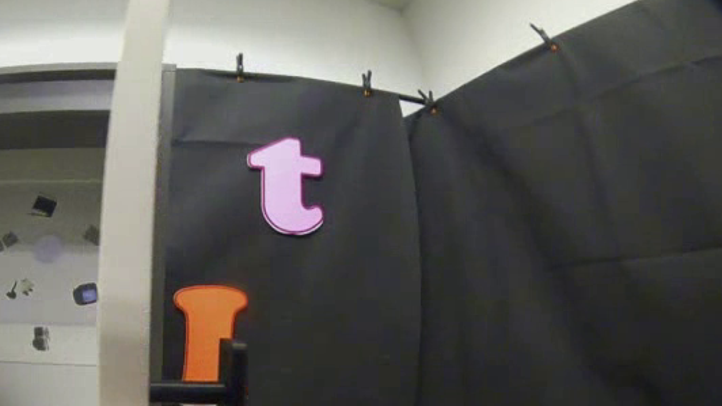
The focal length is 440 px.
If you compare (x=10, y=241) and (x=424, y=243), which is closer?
(x=10, y=241)

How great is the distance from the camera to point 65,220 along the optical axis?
0.64 metres

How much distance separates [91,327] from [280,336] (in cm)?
49.3

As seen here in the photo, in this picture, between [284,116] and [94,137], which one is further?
[284,116]

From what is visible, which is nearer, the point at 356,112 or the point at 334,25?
the point at 356,112

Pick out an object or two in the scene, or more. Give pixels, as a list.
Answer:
- white door (139, 230)

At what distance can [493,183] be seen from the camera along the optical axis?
4.039ft

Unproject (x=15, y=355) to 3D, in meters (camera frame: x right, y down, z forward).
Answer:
(-0.546, 0.257, 0.512)

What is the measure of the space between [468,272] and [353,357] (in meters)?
0.41

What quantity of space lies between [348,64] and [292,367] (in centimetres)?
122.8

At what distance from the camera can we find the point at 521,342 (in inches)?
39.92

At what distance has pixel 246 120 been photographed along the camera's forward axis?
1194 millimetres

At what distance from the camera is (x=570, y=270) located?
0.97 m

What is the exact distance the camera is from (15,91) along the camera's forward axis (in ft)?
1.43

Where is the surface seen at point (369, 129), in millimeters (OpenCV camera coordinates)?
(38, -251, 1330)

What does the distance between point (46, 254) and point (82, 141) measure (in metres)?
0.23

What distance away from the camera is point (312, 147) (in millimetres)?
1233

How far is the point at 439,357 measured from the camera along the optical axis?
44.47 inches
